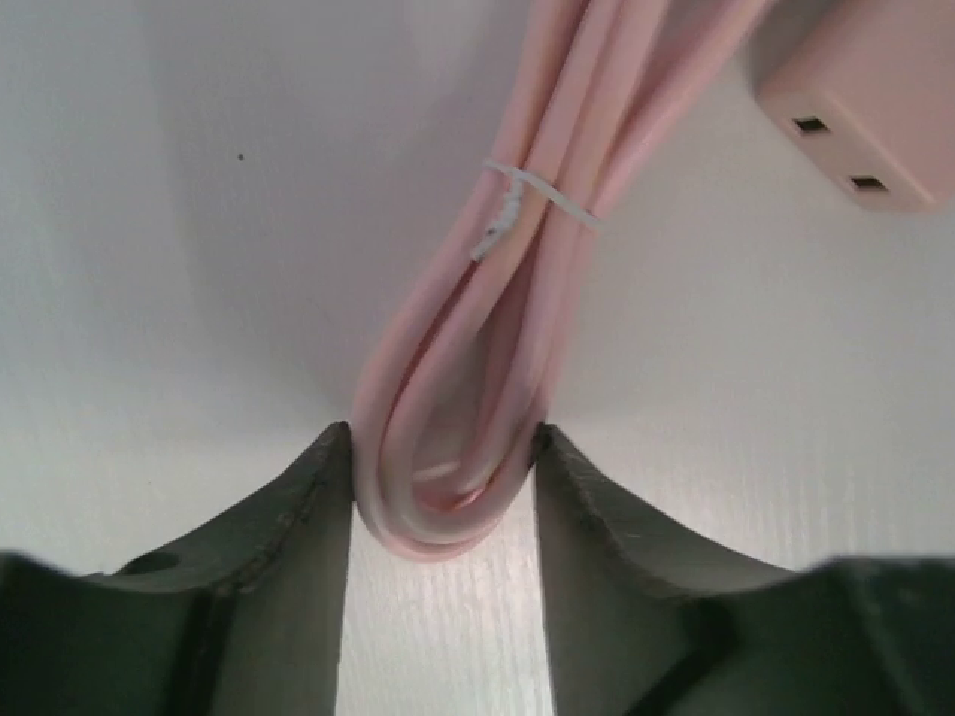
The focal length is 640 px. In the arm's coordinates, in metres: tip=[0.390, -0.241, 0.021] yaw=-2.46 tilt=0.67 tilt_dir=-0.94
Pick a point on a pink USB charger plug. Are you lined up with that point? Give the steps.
Pink USB charger plug: at (907, 90)
Going straight down, the gripper lands at: (445, 436)
Offset right in the image ≈ 0.086 m
Offset up in the image ≈ 0.072 m
Image right, in the arm's axes = (cos(yaw), sin(yaw)) = (cos(-2.46), sin(-2.46)) = (-0.777, -0.630)
Image up, in the arm's axes = (-sin(yaw), cos(yaw)) = (0.630, -0.777)
Move = offset right · image right + offset up · image up = 0.086 · (-0.777, -0.630) + 0.072 · (0.630, -0.777) = (-0.021, -0.110) m
Target = tip + move = (0.390, -0.241) + (-0.021, -0.110) = (0.369, -0.351) m
Length of the move = √((-0.021)² + (-0.110)²) = 0.112 m
Lined up (within 0.02 m)? 0.112 ≥ 0.02, so no
